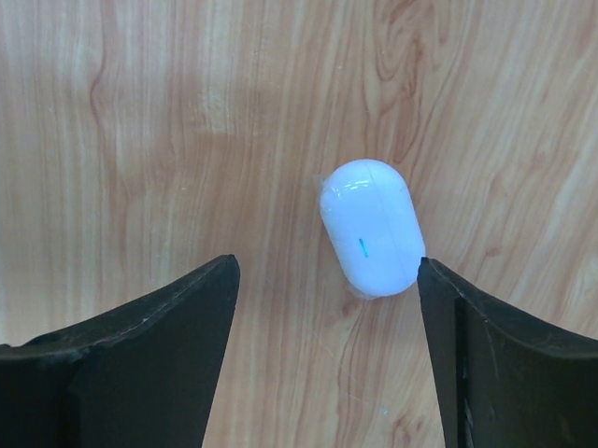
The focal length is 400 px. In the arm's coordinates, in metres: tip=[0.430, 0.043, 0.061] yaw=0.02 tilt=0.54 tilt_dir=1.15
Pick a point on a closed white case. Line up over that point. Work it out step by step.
Closed white case: at (369, 227)
Spot straight below the gripper: (306, 223)
Error right in the picture ~ 0.024 m
Error up in the picture ~ 0.006 m
Picture right, in the arm's axes = (cos(yaw), sin(yaw)) = (cos(0.02), sin(0.02)) = (1.000, 0.020)
Picture up, in the arm's axes = (-sin(yaw), cos(yaw)) = (-0.020, 1.000)
Move = error right * picture right + error up * picture up = 0.024 * (1.000, 0.020) + 0.006 * (-0.020, 1.000) = (0.024, 0.006) m
Goal = tip + move = (0.430, 0.043) + (0.024, 0.006) = (0.454, 0.049) m
Distance to move = sqrt(0.024**2 + 0.006**2) = 0.025 m
Lined up before the move (within 0.02 m)? 0.025 >= 0.02, so no
